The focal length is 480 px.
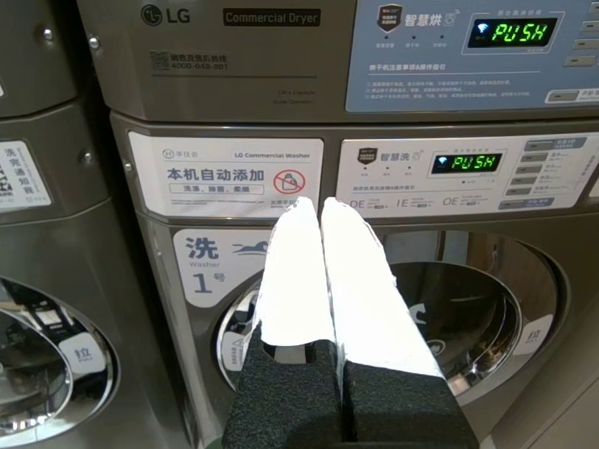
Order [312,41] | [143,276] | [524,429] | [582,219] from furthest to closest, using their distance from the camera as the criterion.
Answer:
[524,429], [143,276], [582,219], [312,41]

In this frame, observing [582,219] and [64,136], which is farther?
[582,219]

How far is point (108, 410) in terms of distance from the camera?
0.852 metres

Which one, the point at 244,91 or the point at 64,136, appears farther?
the point at 64,136

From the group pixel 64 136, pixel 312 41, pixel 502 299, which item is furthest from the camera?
pixel 502 299

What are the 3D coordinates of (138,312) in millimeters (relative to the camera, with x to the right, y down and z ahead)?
(-243, 132, 711)

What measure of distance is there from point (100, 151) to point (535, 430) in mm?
1052

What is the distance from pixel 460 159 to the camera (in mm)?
492

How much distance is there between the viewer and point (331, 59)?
1.328ft

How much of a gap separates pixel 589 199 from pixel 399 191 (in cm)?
23.4

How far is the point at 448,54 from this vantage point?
1.341ft

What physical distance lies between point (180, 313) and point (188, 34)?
0.400 m

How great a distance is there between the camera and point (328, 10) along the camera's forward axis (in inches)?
14.84

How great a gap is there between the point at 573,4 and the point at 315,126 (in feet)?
0.744

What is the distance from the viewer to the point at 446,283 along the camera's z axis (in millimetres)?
685

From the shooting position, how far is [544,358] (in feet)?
2.772

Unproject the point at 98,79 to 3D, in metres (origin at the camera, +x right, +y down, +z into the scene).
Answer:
(-0.186, -0.133, 0.439)

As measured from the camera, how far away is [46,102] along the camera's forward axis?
0.451m

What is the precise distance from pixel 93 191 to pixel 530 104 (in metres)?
0.462

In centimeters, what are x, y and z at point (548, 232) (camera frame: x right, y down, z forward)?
(30.2, 1.1, 60.0)

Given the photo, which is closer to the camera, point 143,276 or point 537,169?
point 537,169

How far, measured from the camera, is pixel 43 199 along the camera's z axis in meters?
0.518

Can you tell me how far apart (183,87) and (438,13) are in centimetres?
21.8
